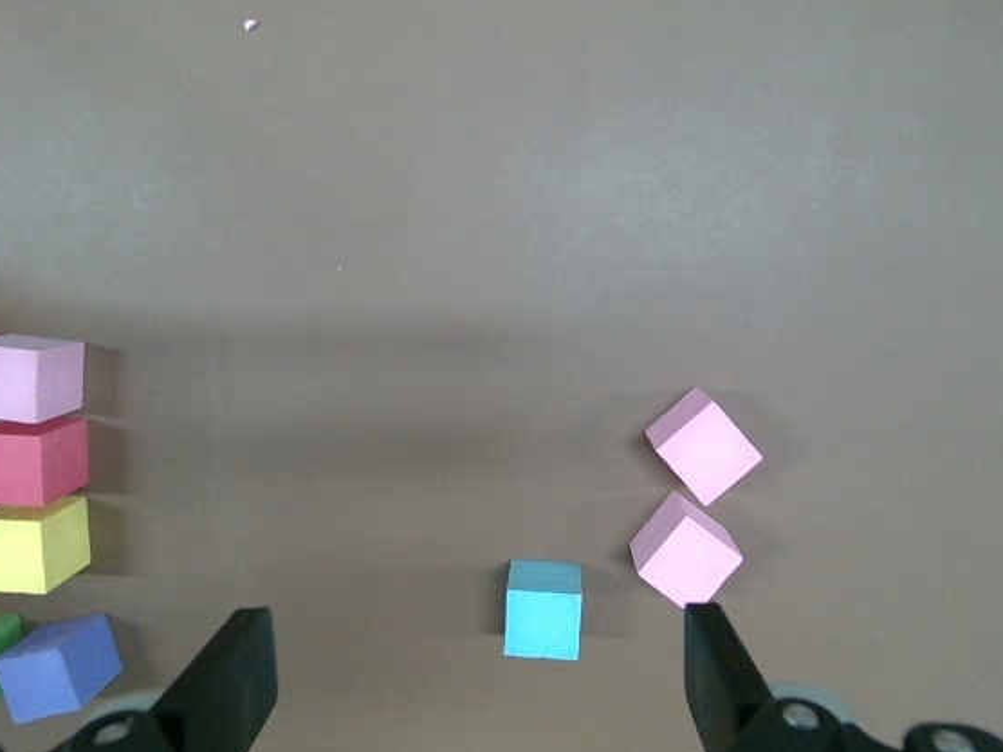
Q1. What would you say the width of the pink block @ (697, 439) is? Answer in m. Answer in JSON.
A1. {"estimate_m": 0.076}

Q2. Please check if the blue block @ (545, 590)'s width goes beyond 0.03 m. Answer in JSON.
A2. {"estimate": true}

Q3. Could you estimate how far the purple block @ (24, 379) is from the camera? Answer in m. Answer in JSON.
A3. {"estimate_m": 0.543}

